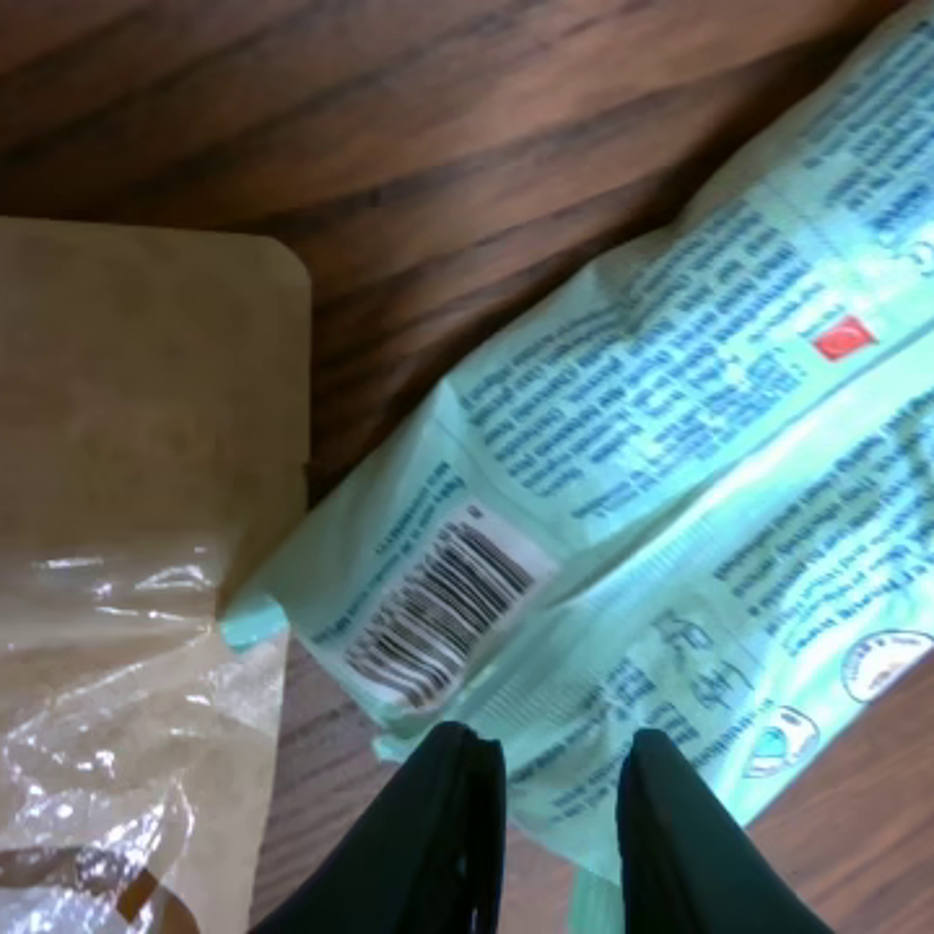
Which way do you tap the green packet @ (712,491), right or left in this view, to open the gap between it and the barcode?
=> right
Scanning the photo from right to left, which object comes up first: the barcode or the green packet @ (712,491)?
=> the green packet
